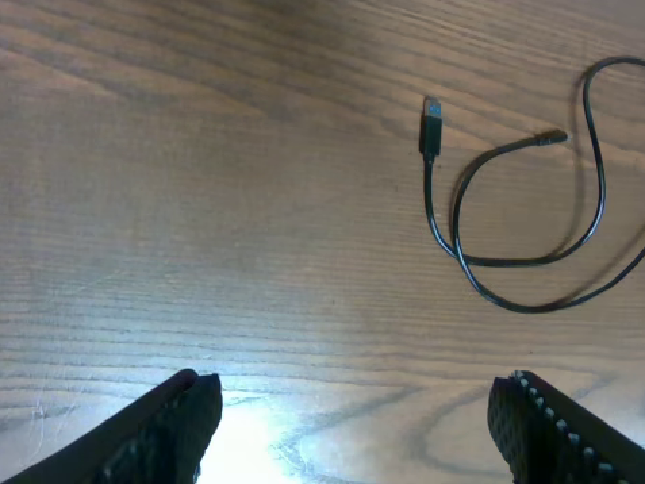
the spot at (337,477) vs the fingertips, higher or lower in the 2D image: lower
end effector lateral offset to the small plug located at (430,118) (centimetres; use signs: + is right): 5
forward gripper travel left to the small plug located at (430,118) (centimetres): 26
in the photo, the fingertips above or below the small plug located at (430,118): below
